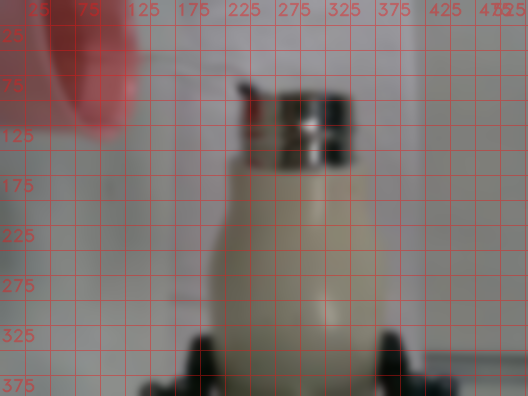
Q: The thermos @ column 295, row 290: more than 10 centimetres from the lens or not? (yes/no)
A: Yes
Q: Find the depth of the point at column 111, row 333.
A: 34.3 centimetres
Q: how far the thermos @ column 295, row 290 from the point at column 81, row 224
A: 22.0 centimetres
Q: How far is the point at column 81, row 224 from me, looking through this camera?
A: 29.9 centimetres
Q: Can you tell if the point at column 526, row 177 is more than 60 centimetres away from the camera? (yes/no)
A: Yes
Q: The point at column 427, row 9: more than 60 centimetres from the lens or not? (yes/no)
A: Yes
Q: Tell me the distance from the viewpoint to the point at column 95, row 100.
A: 16.6 centimetres
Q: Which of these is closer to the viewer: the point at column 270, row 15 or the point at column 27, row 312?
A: The point at column 27, row 312
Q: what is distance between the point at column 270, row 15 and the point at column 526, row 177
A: 53.5 centimetres
